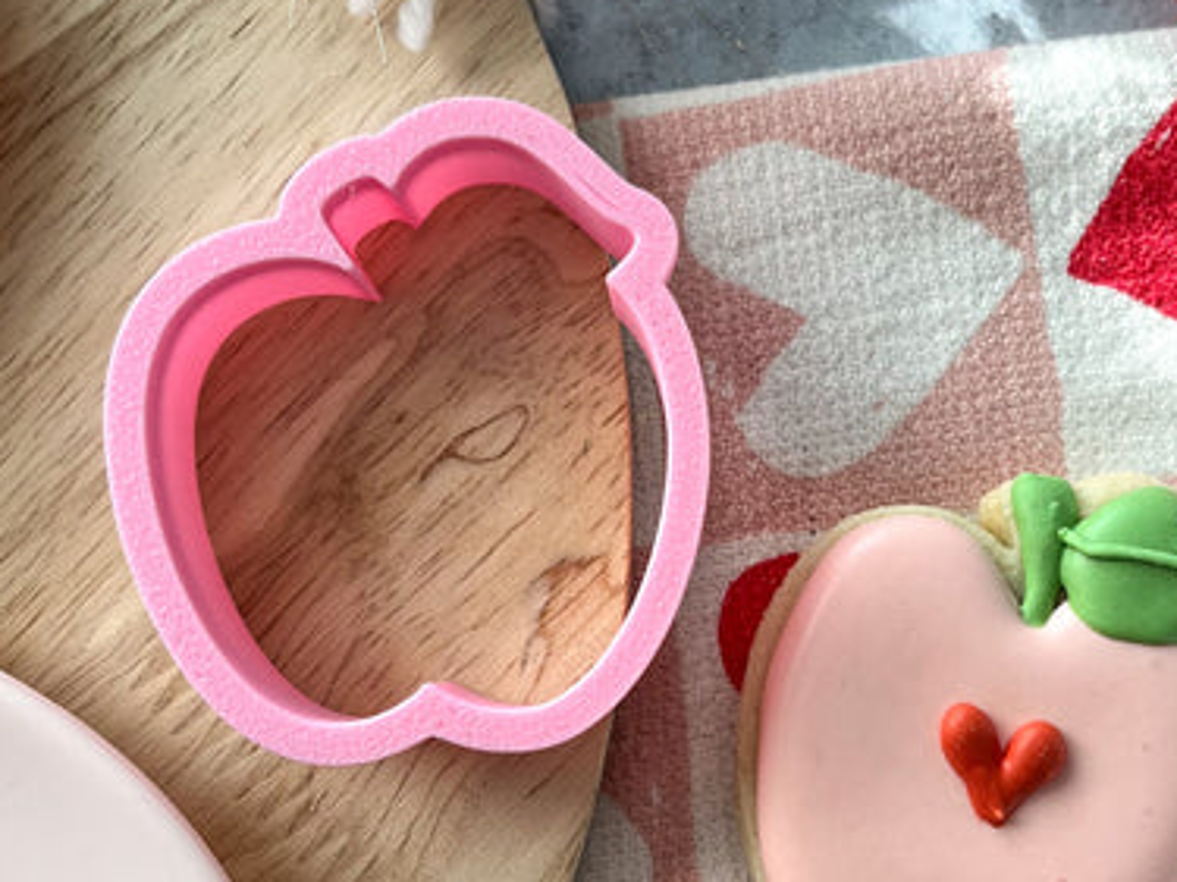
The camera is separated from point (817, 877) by 40.1 centimetres.
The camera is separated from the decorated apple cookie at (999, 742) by 40.0 centimetres.
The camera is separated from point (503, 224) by 40.2 centimetres.
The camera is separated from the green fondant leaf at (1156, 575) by 39.7 centimetres.
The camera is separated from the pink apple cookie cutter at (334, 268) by 38.1 centimetres.
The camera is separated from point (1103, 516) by 39.9 centimetres.
